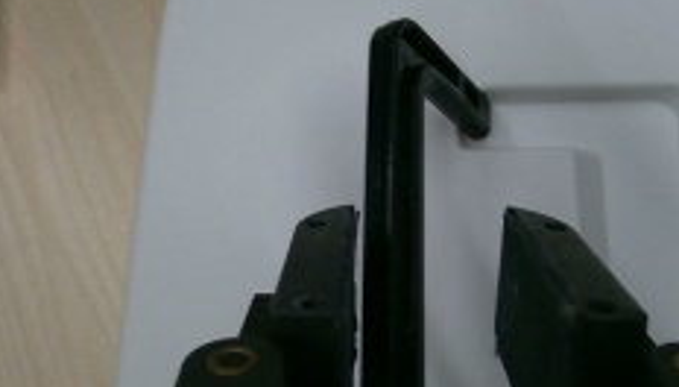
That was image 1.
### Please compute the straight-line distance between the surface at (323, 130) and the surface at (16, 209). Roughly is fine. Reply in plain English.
The segment joining the surface at (323, 130) and the surface at (16, 209) has a length of 0.10 metres.

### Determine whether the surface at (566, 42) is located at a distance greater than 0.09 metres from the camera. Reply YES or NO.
YES.

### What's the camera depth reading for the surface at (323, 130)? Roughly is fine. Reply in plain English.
From the lens, the surface at (323, 130) is about 0.16 metres away.

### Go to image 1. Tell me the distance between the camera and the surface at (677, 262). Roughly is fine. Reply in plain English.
Seen from the camera, the surface at (677, 262) lies at a depth of 0.15 metres.

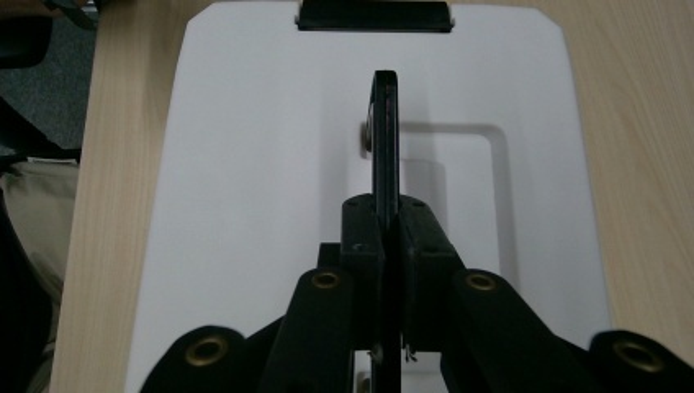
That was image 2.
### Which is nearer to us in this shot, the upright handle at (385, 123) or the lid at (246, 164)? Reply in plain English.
Of the lid at (246, 164) and the upright handle at (385, 123), the one nearer the lens is the upright handle.

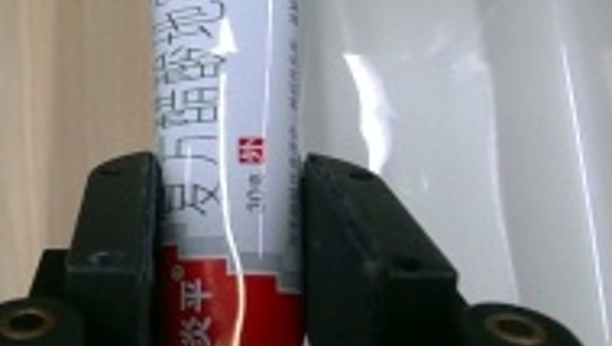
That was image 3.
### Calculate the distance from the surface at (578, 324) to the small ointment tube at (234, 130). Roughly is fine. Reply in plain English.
Straight-line distance, the surface at (578, 324) to the small ointment tube at (234, 130): 0.26 metres.

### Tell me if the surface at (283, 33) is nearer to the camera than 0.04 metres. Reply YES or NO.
NO.

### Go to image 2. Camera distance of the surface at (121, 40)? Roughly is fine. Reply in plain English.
The surface at (121, 40) sits 0.34 metres from the camera.

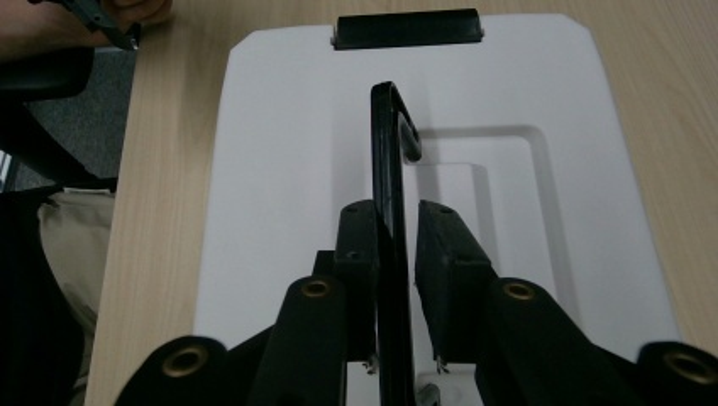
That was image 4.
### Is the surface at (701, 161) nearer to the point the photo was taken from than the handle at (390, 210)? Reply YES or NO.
NO.

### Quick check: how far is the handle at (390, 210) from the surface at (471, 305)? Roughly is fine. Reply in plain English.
Measured in 3D, the distance from the handle at (390, 210) to the surface at (471, 305) is 0.03 metres.

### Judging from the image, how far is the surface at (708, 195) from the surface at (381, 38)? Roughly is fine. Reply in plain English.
The actual distance between the surface at (708, 195) and the surface at (381, 38) is close to 0.30 metres.

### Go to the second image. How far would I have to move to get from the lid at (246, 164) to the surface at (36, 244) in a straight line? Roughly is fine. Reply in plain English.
The actual distance between the lid at (246, 164) and the surface at (36, 244) is close to 0.36 metres.

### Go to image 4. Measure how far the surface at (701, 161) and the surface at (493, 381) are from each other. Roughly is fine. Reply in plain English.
The real-world distance between the surface at (701, 161) and the surface at (493, 381) is approximately 0.35 metres.

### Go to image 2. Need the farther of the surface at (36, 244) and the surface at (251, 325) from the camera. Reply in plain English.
Between the surface at (36, 244) and the surface at (251, 325), the object deeper in the scene is the surface at (36, 244).

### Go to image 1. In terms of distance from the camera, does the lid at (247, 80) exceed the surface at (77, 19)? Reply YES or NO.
NO.

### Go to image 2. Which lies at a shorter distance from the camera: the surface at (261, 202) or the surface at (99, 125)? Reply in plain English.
In the comparison between the surface at (261, 202) and the surface at (99, 125), the closer to the camera is the surface at (261, 202).

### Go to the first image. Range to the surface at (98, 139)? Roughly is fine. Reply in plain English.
The surface at (98, 139) sits 0.20 metres from the camera.

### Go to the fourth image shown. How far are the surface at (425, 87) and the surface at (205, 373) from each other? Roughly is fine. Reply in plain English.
Measured in 3D, the distance from the surface at (425, 87) to the surface at (205, 373) is 0.14 metres.

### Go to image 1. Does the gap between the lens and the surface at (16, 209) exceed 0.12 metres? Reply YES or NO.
YES.

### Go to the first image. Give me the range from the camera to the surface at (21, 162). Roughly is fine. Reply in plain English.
Judging by eye, the surface at (21, 162) is 0.20 metres from the camera.

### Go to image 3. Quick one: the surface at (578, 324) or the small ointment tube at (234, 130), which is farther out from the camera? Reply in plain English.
Of the small ointment tube at (234, 130) and the surface at (578, 324), the one with the larger depth is the surface at (578, 324).

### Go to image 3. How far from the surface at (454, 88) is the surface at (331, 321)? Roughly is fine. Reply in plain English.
The surface at (331, 321) and the surface at (454, 88) are 0.26 metres apart.

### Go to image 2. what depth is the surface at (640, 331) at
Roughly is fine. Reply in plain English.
The distance between the lens and the surface at (640, 331) is 0.28 metres.

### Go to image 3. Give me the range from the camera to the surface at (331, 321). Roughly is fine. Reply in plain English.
The surface at (331, 321) appears at a camera distance of 0.08 metres.

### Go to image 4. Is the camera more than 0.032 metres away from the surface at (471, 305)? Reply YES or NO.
YES.

